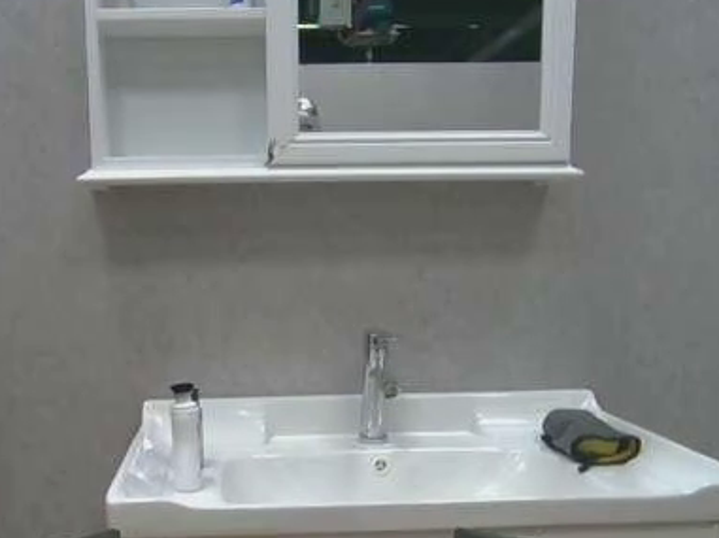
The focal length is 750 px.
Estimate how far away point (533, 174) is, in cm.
115.7
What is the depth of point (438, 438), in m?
1.28
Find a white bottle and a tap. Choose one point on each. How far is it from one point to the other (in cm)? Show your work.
White bottle: at (185, 406), depth: about 99.1 cm
Tap: at (380, 384), depth: about 123.2 cm
Gap across the image: about 30.1 cm
Depth gap = 123.2 - 99.1 = 24.1 cm
Straight-line distance = sqrt(gap across the image^2 + depth gap^2) = sqrt(30.1^2 + 24.1^2) = 38.6 cm
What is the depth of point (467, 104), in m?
1.18
